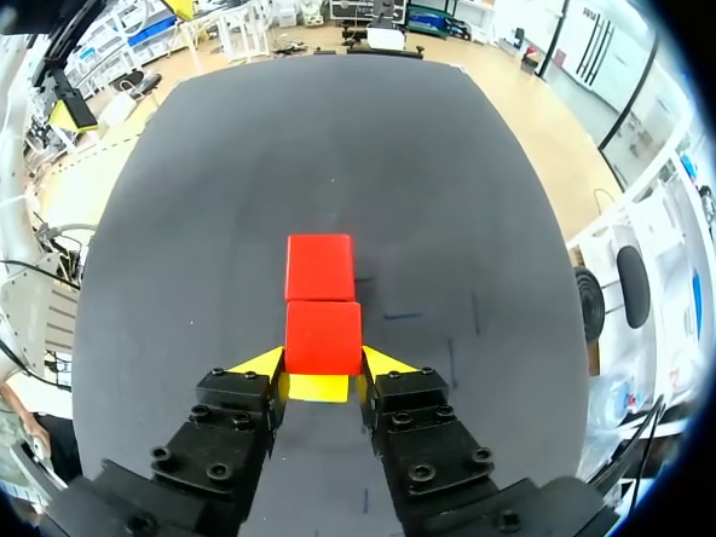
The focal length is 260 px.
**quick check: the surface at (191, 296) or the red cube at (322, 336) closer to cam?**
red cube at (322, 336)

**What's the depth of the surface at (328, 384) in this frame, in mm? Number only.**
114

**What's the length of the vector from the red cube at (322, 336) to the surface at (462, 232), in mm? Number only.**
214

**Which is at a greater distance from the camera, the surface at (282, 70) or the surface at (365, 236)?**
surface at (282, 70)

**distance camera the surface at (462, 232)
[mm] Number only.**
258

